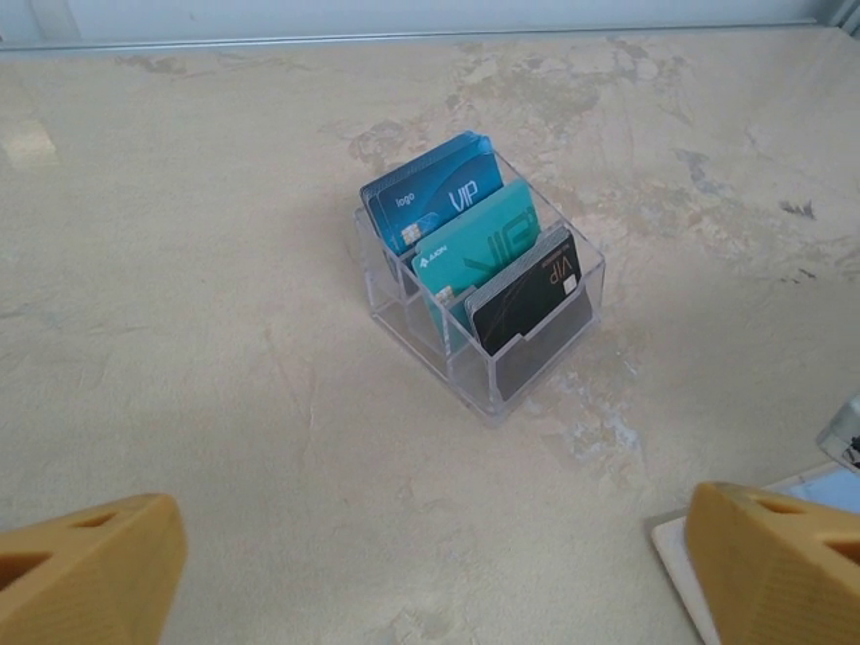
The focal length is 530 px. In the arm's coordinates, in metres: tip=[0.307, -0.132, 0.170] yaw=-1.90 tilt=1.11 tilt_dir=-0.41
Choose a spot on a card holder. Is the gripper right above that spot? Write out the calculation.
Card holder: pixel (468, 289)
Going straight down, the gripper lands at: (373, 624)
Gap right in the picture: about 0.034 m
Gap up in the picture: about 0.138 m
Picture right, in the arm's axes = (cos(yaw), sin(yaw)) = (cos(-1.90), sin(-1.90)) = (-0.323, -0.946)
Picture up, in the arm's axes = (-sin(yaw), cos(yaw)) = (0.946, -0.323)
Move = gap right * picture right + gap up * picture up = 0.034 * (-0.323, -0.946) + 0.138 * (0.946, -0.323) = (0.120, -0.077) m
New position = tip + move = (0.307, -0.132) + (0.120, -0.077) = (0.427, -0.209) m
Distance to move = sqrt(0.120^2 + (-0.077)^2) = 0.143 m
Lined up (within 0.02 m)? 0.143 >= 0.02, so no
